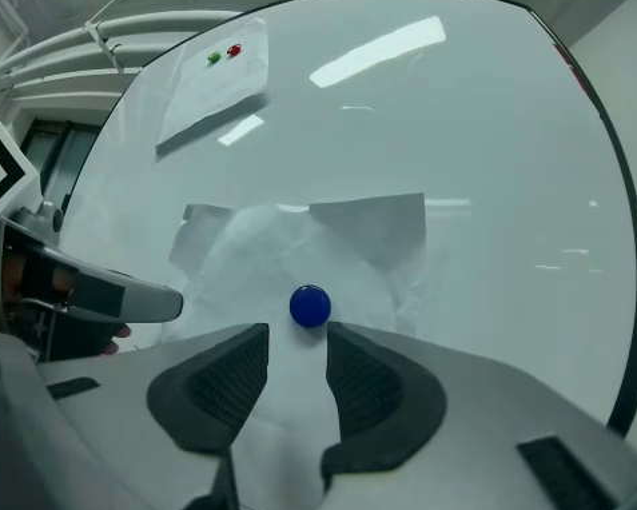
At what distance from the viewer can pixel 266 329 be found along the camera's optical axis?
106 mm

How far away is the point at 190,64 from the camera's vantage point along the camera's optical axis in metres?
0.265

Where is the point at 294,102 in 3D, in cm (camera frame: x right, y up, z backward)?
(-2.4, 16.4, -17.9)

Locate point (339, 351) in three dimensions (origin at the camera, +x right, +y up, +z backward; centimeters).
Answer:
(1.1, -4.6, -9.4)

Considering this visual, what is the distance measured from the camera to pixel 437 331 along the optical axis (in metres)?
0.125

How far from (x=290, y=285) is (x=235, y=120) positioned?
20.3 centimetres

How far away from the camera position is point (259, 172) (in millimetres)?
174

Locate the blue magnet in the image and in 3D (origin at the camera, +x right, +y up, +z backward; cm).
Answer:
(310,307), at (-0.5, -3.6, -13.9)

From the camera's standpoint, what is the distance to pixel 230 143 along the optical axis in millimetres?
191

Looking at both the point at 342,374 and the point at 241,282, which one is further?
the point at 241,282

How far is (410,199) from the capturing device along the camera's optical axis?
138 millimetres

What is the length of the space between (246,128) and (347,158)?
0.126m

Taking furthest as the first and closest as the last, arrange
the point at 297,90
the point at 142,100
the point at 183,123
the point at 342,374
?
the point at 142,100
the point at 183,123
the point at 297,90
the point at 342,374

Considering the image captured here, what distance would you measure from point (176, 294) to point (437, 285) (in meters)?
0.185

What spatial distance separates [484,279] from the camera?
0.397 ft

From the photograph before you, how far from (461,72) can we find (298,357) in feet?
1.017

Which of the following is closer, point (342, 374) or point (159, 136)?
point (342, 374)

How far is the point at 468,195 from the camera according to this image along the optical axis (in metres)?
0.130
